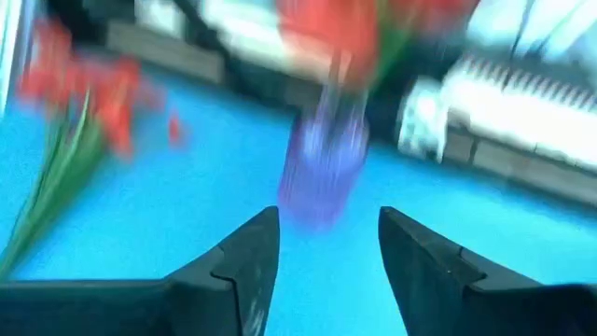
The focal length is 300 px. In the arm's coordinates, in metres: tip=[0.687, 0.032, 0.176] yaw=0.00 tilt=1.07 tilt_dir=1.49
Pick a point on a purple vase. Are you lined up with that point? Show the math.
Purple vase: pixel (326, 153)
Going straight down, the gripper lands at: (286, 327)
Gap right in the picture ≈ 0.015 m
Gap up in the picture ≈ 0.090 m
Picture right, in the arm's axes = (cos(yaw), sin(yaw)) = (cos(0.00), sin(0.00)) = (1.000, 0.000)
Picture up, in the arm's axes = (-sin(yaw), cos(yaw)) = (0.000, 1.000)
Move = gap right × picture right + gap up × picture up = 0.015 × (1.000, 0.000) + 0.090 × (0.000, 1.000) = (0.015, 0.090) m
New position = tip + move = (0.687, 0.032) + (0.015, 0.090) = (0.702, 0.122) m
Distance to move = √(0.015² + 0.090²) = 0.091 m
Lined up (within 0.02 m)? 0.091 ≥ 0.02, so no
